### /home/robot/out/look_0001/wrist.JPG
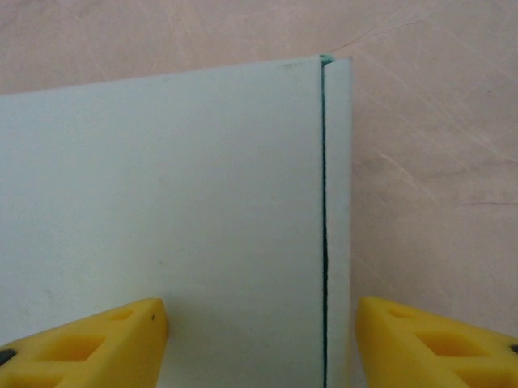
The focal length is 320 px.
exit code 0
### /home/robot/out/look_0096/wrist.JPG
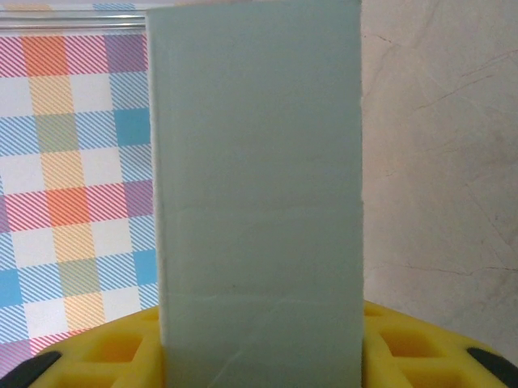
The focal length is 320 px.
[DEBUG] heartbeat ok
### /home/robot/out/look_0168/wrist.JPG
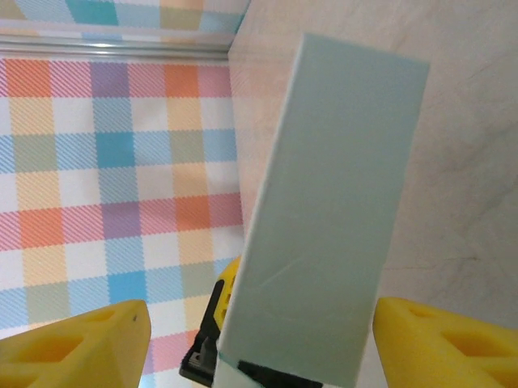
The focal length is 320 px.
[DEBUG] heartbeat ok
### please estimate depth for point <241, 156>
771 millimetres

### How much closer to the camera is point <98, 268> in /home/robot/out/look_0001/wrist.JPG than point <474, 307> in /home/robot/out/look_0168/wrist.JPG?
114 millimetres

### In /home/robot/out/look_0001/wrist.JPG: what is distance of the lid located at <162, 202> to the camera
90 millimetres

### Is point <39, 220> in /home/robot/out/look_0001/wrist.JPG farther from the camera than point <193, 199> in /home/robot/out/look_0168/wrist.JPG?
Nope

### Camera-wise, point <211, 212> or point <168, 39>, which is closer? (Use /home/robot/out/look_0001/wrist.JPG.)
Point <211, 212>

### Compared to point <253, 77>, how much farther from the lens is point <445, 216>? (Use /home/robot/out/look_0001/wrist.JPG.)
27 millimetres

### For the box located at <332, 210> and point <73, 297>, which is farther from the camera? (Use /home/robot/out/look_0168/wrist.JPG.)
Point <73, 297>

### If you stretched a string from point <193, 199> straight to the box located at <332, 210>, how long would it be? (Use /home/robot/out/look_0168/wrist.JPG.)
762 millimetres

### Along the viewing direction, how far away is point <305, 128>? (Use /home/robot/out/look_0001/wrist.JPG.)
79 millimetres

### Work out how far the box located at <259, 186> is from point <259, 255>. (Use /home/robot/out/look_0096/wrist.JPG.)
15 millimetres

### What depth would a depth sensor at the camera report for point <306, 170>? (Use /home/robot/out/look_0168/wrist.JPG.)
97 millimetres

